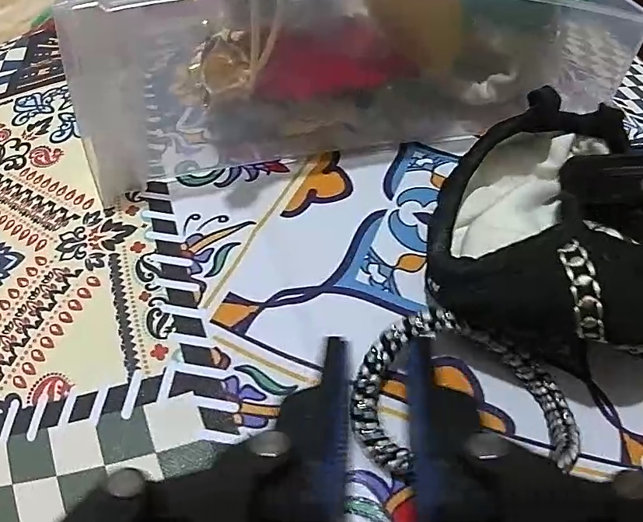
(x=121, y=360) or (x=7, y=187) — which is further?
(x=7, y=187)

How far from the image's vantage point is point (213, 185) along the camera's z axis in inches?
6.78

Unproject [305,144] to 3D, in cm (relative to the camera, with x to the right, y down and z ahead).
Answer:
(-0.7, -4.4, 17.7)

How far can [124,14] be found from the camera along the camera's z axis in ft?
0.363

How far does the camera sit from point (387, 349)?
0.435 ft

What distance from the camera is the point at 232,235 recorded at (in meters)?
0.158

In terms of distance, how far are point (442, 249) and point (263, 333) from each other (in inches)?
2.22

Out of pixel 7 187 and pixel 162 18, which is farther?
pixel 7 187

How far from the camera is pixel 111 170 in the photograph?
6.05 inches

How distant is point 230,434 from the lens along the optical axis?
11.7 cm

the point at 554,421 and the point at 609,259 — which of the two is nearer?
the point at 609,259

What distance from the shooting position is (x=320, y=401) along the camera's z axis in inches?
3.85

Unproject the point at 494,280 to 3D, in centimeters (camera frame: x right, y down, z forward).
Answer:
(4.2, 0.5, 11.2)

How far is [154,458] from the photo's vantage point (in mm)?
110

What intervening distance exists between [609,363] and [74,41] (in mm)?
191

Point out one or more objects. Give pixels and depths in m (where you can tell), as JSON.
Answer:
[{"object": "clear bin", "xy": [348, 41]}, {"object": "black bag", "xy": [575, 266], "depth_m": 0.099}, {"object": "silver-and-black chain strap", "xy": [375, 433]}]

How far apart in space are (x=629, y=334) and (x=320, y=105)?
0.124 m

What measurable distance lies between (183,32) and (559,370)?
15.1 cm
